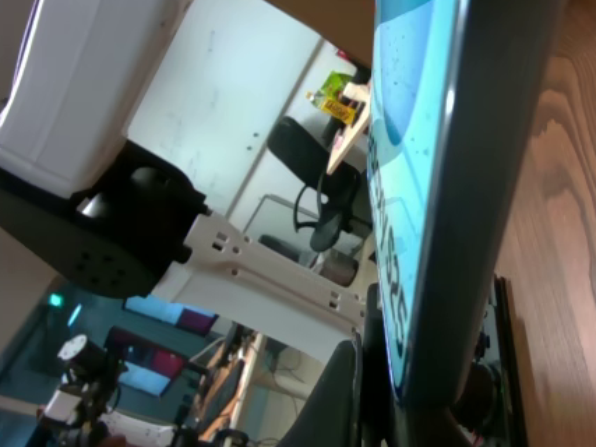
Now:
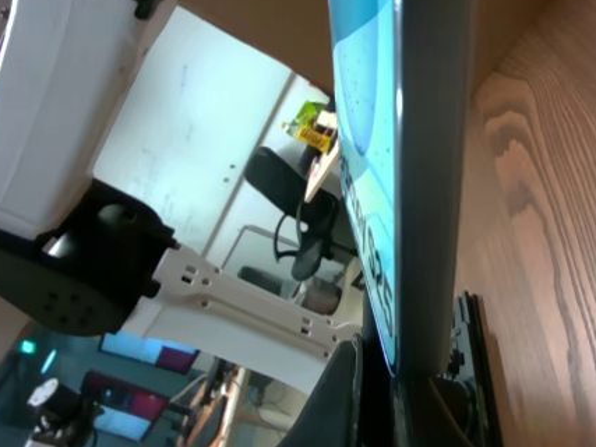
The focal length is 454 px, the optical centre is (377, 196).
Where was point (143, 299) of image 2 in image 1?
[174, 264]
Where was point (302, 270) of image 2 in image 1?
[320, 241]
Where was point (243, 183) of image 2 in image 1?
[266, 152]
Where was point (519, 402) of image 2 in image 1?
[546, 390]
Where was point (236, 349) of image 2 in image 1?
[263, 319]
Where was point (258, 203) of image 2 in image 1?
[280, 173]
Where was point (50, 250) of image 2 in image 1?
[84, 210]
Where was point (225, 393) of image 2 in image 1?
[242, 357]
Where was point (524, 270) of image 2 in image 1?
[557, 255]
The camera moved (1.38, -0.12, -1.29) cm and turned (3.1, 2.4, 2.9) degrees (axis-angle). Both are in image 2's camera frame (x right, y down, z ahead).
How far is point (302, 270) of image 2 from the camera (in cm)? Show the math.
Match in image 1: (320, 241)
Lens distortion: small
Without the rotation = (320, 241) rotated by (-3.1, -2.4, -2.9) degrees = (303, 270)
Parallax in x = 303 - 302 = 1 px, too small to triangulate
Estimated depth: about 268.7 cm
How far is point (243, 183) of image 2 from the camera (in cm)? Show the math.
Match in image 1: (266, 152)
Lens distortion: small
Without the rotation = (266, 152) rotated by (-3.1, -2.4, -2.9) degrees = (245, 183)
Parallax in x = 245 - 243 = 2 px, too small to triangulate
Estimated depth: about 293.4 cm
